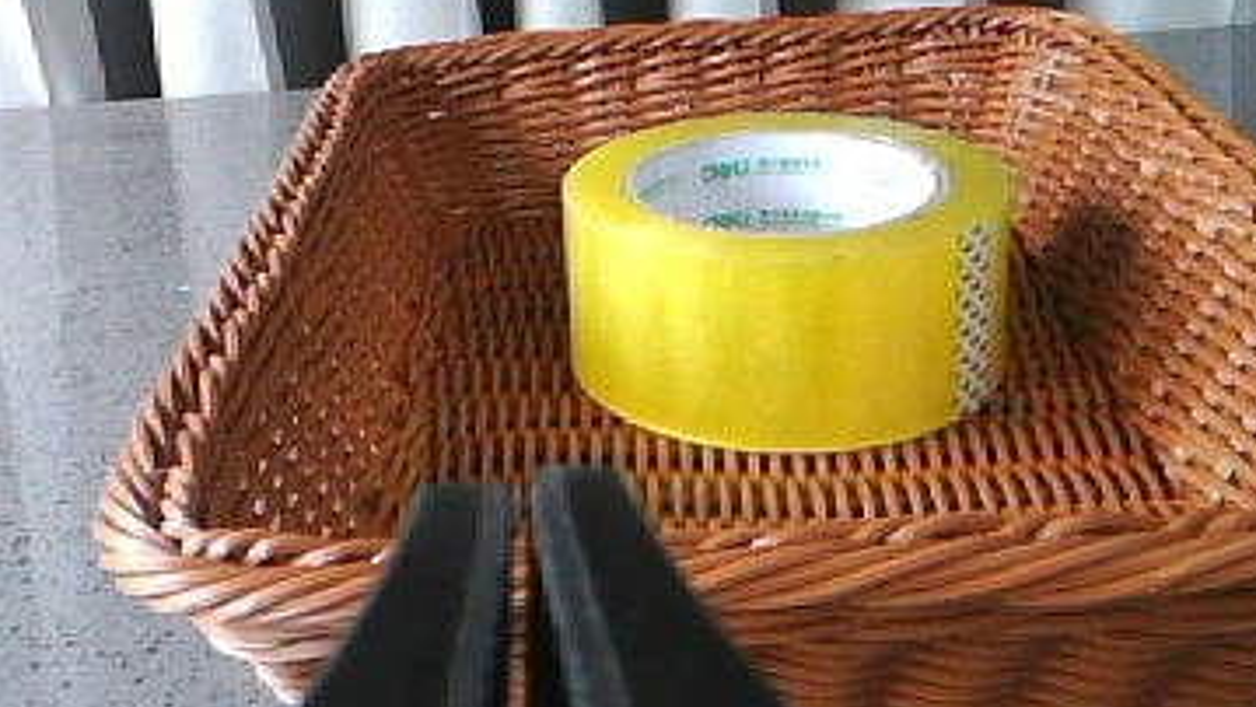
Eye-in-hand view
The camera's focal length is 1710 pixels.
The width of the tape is 10.5 centimeters.
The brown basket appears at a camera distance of 35.2 centimeters.
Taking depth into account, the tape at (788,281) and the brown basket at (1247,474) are 10.1 centimeters apart.
